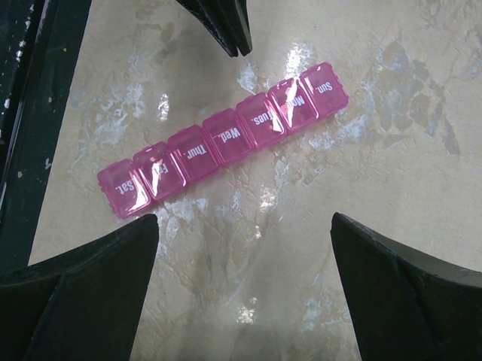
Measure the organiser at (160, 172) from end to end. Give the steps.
True size ≈ 19.7 cm
Edges: (107, 197), (339, 81)
Apparent size = √((339 - 107)² + (197 - 81)²) = 259 px
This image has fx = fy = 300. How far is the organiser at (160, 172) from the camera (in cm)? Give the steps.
Depth = focal length × true size / apparent size = 300 × 19.7 / 259 = 22.8 cm
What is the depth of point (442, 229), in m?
0.255
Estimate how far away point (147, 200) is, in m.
0.215
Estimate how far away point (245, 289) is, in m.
0.238
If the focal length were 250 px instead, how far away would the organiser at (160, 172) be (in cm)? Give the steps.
Depth = focal length × true size / apparent size = 250 × 19.7 / 259 = 19.0 cm
